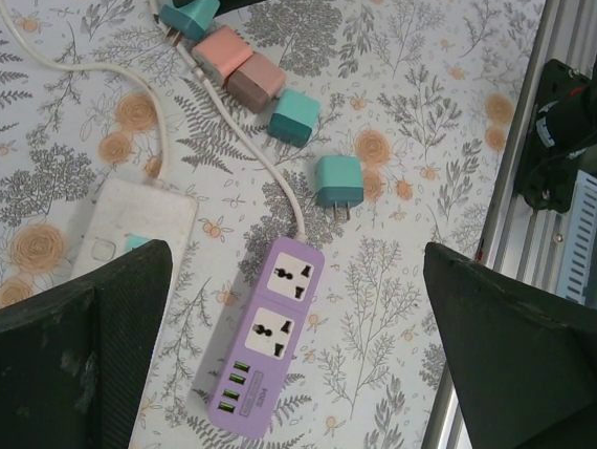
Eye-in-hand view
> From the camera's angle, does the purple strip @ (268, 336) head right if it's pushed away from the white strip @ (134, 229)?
Yes.
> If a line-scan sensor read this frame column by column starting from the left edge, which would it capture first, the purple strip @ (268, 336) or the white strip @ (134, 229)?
The white strip.
